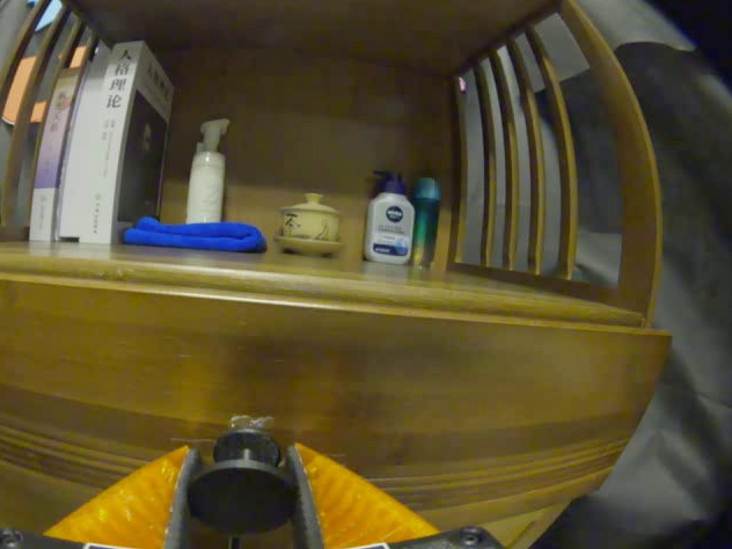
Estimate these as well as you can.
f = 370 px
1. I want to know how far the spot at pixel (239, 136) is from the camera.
about 0.47 meters
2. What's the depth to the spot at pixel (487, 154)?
about 0.45 meters
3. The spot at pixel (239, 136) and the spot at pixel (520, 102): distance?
about 0.38 meters
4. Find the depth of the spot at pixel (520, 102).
about 0.37 meters
